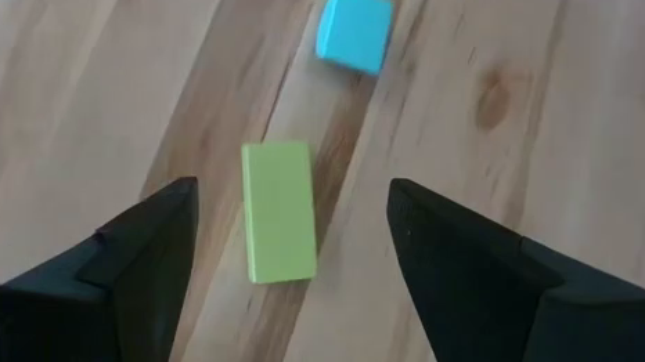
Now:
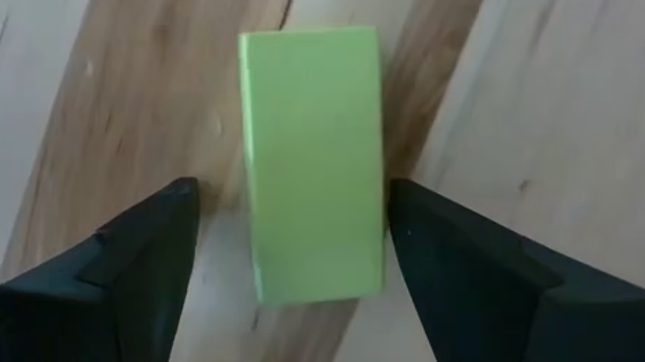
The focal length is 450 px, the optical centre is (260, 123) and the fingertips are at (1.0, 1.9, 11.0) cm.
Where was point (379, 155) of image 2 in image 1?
[314, 203]
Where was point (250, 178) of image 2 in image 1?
[248, 221]
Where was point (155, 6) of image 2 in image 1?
[200, 130]
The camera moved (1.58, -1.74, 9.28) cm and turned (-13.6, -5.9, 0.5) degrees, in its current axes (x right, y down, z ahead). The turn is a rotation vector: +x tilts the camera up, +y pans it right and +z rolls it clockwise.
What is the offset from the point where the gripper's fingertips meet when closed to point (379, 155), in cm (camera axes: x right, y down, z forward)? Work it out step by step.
Match in image 1: (314, 203)
Lens distortion: small
Corrected for the turn = (314, 203) rotated by (13.6, 5.9, -0.5) degrees = (361, 95)
Parallax in y = 95 - 155 = -60 px
Pixels from centre = 95 - 123 = -28 px
Depth = (focal length * move down - pixels from centre * move ahead) / parallax = (450 * (-1.74) - (-28) * 9.28) / (-60) = (-783 - (-259.84)) / (-60) = -523.16 / (-60) = 8.7 cm
Right of the camera = (x - centre x) * depth / focal length = (379 - 260) * 8.7 / 450 = 2.3 cm
Down from the camera = (y - centre y) * depth / focal length = (155 - 123) * 8.7 / 450 = 0.6 cm
Offset = (right, down, depth) - fingertips = (2.3, 0.6, 8.7) - (1.0, 1.9, 11.0) = (1.3, -1.3, -2.3) cm
Would closing now pinch that exact spot? no
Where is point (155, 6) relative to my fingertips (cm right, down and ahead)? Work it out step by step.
Match in image 1: (200, 130)
Lens distortion: small
Corrected for the turn = (200, 130) rotated by (13.6, 5.9, -0.5) degrees = (246, 22)
Parallax in x = 246 - 155 = 91 px
Pixels from centre = 246 - 260 = -14 px
Depth = (focal length * move right - pixels from centre * move ahead) / parallax = (450 * 1.58 - (-14) * 9.28) / 91 = (711 - (-129.92)) / 91 = 840.92 / 91 = 9.2 cm
Right of the camera = (x - centre x) * depth / focal length = (155 - 260) * 9.2 / 450 = -2.1 cm
Down from the camera = (y - centre y) * depth / focal length = (6 - 123) * 9.2 / 450 = -2.4 cm
Offset = (right, down, depth) - fingertips = (-2.1, -2.4, 9.2) - (1.0, 1.9, 11.0) = (-3.1, -4.3, -1.8) cm
Would closing now pinch that exact spot? no
